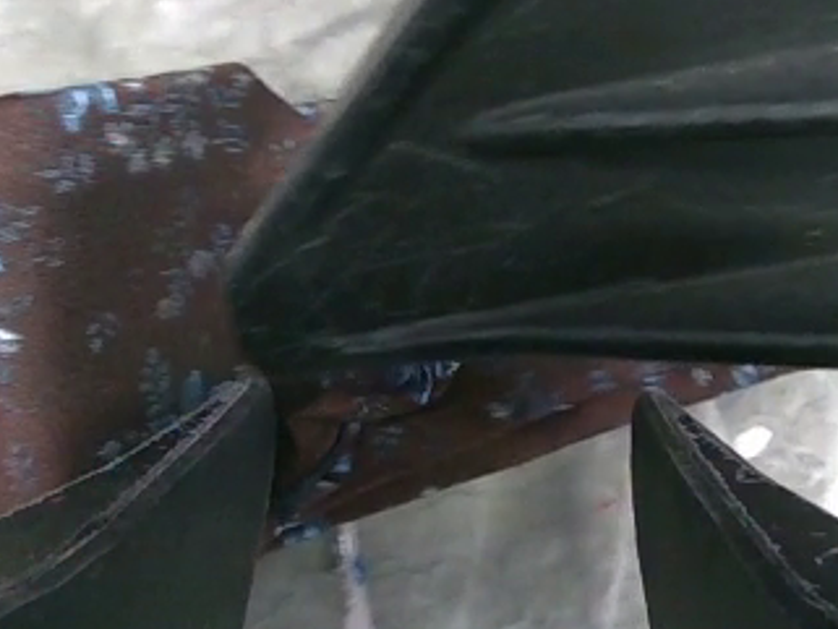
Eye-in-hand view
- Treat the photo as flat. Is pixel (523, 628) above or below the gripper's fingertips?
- Below.
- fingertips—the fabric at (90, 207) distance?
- 5.7 centimeters.
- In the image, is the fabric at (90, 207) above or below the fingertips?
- Above.
